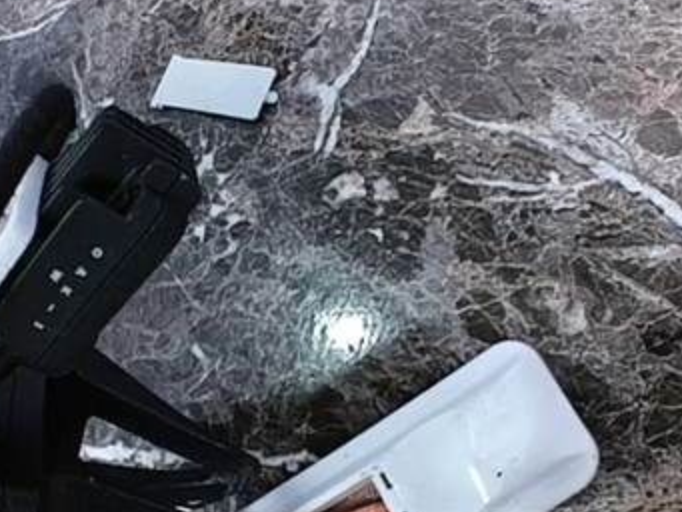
[request] From where this photo was taken, how far away is the surface at (343, 415) (centimetres)?
[reply] Roughly 22.3 cm.
[request] From where this photo was taken, how far away is the surface at (87, 249) (centimetres)?
[reply] Roughly 11.9 cm.
[request] From where this photo was taken, how far away is the surface at (193, 401) (centimetres)?
[reply] Roughly 24.9 cm.
[request] From where this photo was taken, how far away is the surface at (163, 439) (centimetres)?
[reply] Roughly 19.6 cm.
[request] From where this photo was taken, how far away is the surface at (5, 419) (centimetres)?
[reply] Roughly 15.1 cm.
[request] From where this photo was taken, how far away is the surface at (431, 189) (centimetres)?
[reply] Roughly 23.3 cm.
[request] distance from the surface at (163, 439) to the surface at (5, 419) (centimetres)?
[reply] 5.6 cm or so.
